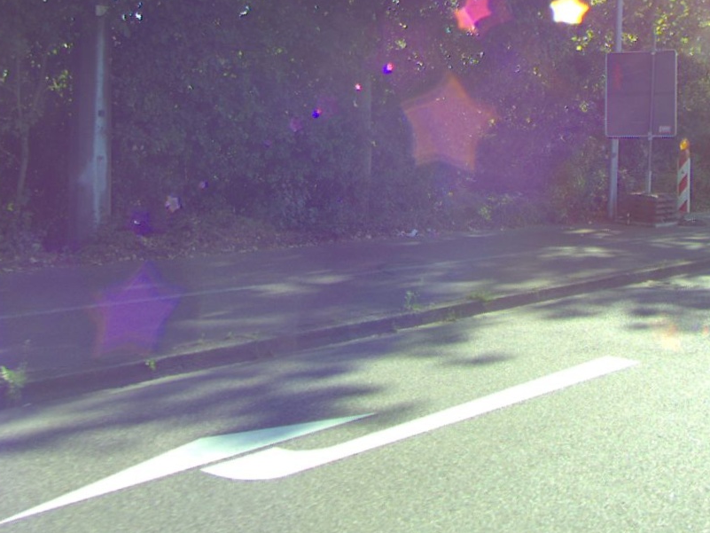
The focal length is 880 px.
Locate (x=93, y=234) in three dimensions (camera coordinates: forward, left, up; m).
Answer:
(10.15, 3.10, 0.34)

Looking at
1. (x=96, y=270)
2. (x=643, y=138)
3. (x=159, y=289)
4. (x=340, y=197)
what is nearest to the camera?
(x=159, y=289)

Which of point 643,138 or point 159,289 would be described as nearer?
point 159,289

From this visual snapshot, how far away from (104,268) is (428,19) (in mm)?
6938

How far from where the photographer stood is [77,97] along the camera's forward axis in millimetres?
10034

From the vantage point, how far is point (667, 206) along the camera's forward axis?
17683mm

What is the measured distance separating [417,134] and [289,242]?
4.31m

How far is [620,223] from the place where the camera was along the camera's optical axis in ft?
55.6

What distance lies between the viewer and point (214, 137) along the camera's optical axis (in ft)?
38.0

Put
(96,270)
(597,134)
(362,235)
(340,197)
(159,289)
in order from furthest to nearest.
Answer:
(597,134)
(340,197)
(362,235)
(96,270)
(159,289)

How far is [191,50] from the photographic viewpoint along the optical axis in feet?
34.4

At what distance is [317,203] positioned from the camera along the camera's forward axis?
44.5 feet

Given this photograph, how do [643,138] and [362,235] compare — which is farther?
[643,138]

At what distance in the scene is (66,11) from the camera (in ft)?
29.5

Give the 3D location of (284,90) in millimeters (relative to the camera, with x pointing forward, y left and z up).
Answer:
(12960, 1056, 2526)

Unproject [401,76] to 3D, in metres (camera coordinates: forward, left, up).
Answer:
(14.92, -0.77, 3.09)

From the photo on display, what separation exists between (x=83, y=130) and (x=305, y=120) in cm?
392

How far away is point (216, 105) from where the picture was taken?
1119cm

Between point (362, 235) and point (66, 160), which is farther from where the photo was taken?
point (362, 235)

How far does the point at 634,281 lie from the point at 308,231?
4170 millimetres

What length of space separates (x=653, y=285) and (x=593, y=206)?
26.7 feet

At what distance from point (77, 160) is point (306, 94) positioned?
4842 mm

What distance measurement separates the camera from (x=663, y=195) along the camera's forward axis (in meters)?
17.3
